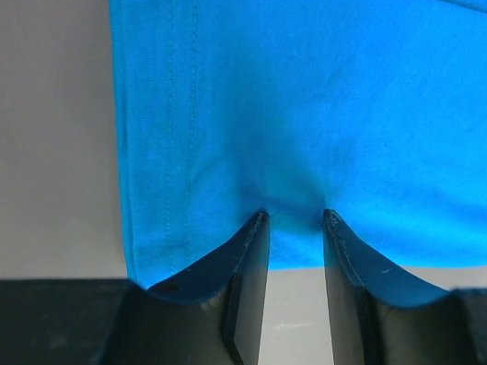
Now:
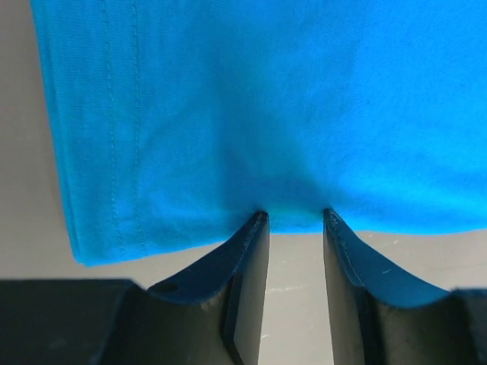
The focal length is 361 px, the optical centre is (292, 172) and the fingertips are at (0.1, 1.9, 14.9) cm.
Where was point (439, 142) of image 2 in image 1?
[444, 181]
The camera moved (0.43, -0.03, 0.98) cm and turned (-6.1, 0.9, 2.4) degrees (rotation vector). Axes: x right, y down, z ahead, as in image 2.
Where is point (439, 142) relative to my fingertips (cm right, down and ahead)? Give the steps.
In image 1: (444, 181)
Lens distortion: small
Without the rotation = (444, 181) rotated by (6.1, -0.9, -2.4) degrees = (437, 136)
Parallax in y = 136 - 142 = -6 px, too small to triangulate
Depth: about 15.0 cm
Right of the camera = (x - centre x) * depth / focal length = (439 - 292) * 15.0 / 361 = 6.1 cm
Down from the camera = (y - centre y) * depth / focal length = (142 - 172) * 15.0 / 361 = -1.2 cm
From the fingertips = (right, down, depth) - fingertips = (6.1, -1.2, 15.0) - (0.1, 1.9, 14.9) = (6.0, -3.1, 0.1) cm
Would the fingertips close on that exact spot? no
